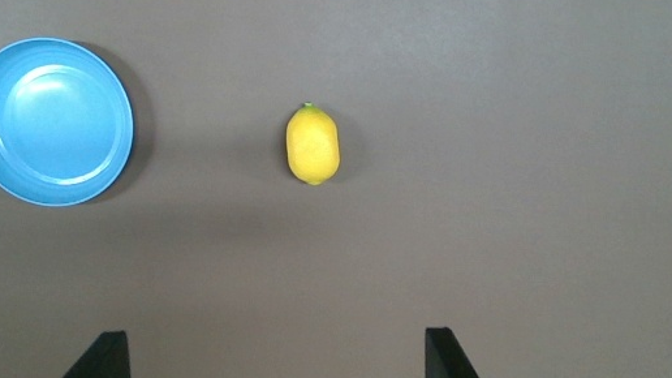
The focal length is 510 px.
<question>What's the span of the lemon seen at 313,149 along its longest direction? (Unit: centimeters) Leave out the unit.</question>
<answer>8.8</answer>
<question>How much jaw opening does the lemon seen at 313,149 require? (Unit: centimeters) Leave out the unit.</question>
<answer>5.5</answer>
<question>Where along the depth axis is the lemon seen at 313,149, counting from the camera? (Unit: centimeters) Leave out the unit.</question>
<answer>54.1</answer>
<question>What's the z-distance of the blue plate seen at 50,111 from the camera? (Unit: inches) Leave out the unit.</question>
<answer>23.6</answer>
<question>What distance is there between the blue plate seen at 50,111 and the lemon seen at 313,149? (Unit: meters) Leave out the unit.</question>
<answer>0.323</answer>
